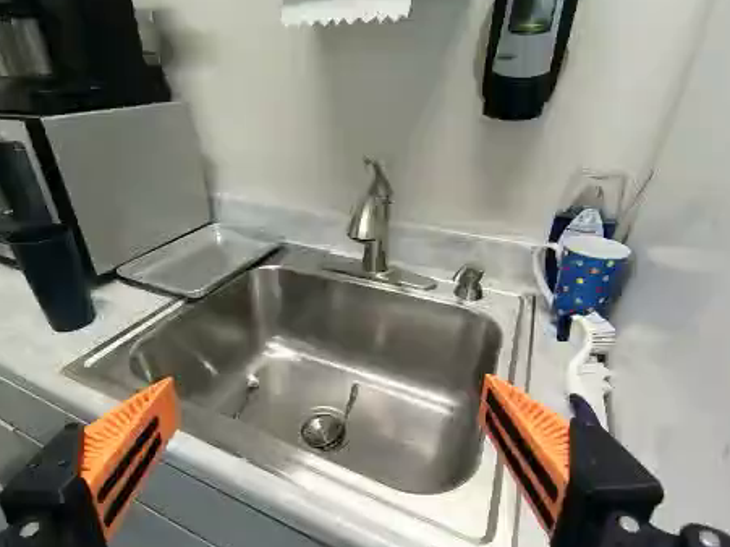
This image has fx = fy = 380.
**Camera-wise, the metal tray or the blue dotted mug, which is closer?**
Pretty sure it's the blue dotted mug.

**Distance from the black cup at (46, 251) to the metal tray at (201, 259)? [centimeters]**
Approximately 33.7 centimeters.

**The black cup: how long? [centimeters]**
That's around 17.4 centimeters.

